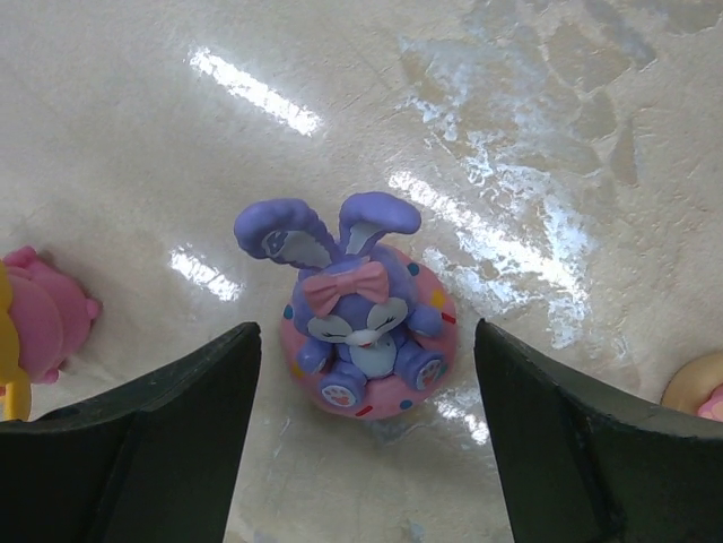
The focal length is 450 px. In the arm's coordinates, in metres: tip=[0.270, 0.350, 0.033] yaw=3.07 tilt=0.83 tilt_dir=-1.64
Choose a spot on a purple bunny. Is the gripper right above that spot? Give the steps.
Purple bunny: pixel (357, 310)
Spot straight below the gripper: (366, 331)
Offset right in the picture ≈ -0.002 m
Offset up in the picture ≈ 0.011 m
Picture right, in the arm's axes = (cos(yaw), sin(yaw)) = (cos(3.07), sin(3.07)) = (-0.997, 0.072)
Picture up, in the arm's axes = (-sin(yaw), cos(yaw)) = (-0.072, -0.997)
Move = offset right * picture right + offset up * picture up = -0.002 * (-0.997, 0.072) + 0.011 * (-0.072, -0.997) = (0.001, -0.011) m
New position = tip + move = (0.270, 0.350) + (0.001, -0.011) = (0.271, 0.339) m
Distance to move = sqrt(0.001^2 + (-0.011)^2) = 0.011 m
Lined up (within 0.02 m)? 0.011 < 0.02, so yes
